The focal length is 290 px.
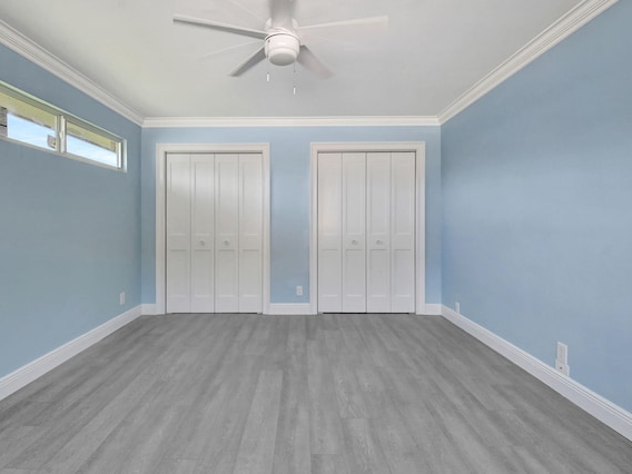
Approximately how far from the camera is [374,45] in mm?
2202

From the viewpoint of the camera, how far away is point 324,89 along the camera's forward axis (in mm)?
2901

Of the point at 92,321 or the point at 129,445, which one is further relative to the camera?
the point at 92,321

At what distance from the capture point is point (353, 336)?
124 inches

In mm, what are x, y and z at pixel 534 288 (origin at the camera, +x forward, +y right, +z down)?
(2368, 1683, 399)

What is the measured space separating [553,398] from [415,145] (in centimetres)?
293

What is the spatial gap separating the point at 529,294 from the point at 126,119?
444 centimetres

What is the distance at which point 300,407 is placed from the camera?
1.89 metres

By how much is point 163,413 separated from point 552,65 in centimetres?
354

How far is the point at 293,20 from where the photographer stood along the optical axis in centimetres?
179

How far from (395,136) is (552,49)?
5.90 feet

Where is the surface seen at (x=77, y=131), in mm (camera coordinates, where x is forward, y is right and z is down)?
(2645, -2240, -987)

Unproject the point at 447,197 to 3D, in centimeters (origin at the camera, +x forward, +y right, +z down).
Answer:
(373, 162, -49)

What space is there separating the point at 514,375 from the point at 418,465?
138 centimetres

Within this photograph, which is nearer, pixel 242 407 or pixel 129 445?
pixel 129 445

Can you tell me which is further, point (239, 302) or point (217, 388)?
point (239, 302)

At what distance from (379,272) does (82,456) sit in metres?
3.29

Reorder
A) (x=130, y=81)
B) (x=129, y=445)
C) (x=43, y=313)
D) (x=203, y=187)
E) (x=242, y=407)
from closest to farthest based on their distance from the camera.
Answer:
(x=129, y=445)
(x=242, y=407)
(x=43, y=313)
(x=130, y=81)
(x=203, y=187)

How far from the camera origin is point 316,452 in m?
1.52

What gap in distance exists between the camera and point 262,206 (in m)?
3.82

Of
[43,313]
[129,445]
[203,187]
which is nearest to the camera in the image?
[129,445]

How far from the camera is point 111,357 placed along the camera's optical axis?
8.29 ft

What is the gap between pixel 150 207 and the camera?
146 inches
